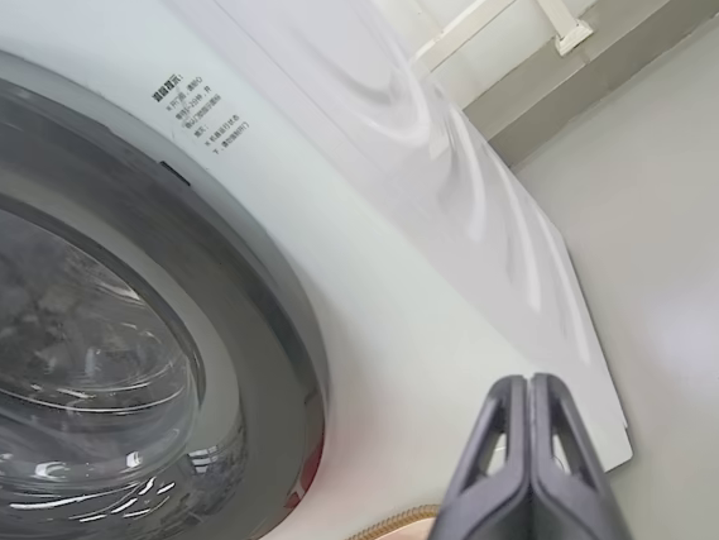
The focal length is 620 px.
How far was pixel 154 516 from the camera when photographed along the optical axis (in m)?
0.549

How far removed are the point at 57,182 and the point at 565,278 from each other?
499 millimetres

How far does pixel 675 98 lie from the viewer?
0.861 metres

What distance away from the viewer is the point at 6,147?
1.162 ft

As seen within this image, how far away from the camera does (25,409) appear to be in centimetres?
59.6

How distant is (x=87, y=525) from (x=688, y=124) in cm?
82.2

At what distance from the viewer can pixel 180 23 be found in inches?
13.84

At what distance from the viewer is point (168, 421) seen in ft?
1.814

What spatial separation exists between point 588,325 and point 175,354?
399 mm

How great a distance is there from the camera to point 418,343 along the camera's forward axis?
45.5 cm

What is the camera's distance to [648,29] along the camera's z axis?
95.6cm

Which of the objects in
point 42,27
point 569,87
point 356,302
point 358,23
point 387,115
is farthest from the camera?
point 569,87

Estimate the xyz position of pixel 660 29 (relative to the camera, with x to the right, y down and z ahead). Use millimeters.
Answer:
(484, -398, 953)

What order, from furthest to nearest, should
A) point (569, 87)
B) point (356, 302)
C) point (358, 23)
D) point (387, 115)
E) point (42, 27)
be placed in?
1. point (569, 87)
2. point (358, 23)
3. point (387, 115)
4. point (356, 302)
5. point (42, 27)

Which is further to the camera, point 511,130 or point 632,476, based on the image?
point 511,130

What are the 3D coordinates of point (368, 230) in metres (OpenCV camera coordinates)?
(0.006, -0.025, 0.406)

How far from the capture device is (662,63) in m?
0.943

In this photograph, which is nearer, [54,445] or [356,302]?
[356,302]

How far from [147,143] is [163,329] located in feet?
0.526

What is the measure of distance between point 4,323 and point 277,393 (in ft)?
0.747

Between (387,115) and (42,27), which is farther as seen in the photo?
(387,115)

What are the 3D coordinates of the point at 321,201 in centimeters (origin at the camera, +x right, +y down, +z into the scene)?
(-2.2, -4.1, 39.7)

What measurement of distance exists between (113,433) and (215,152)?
319 mm
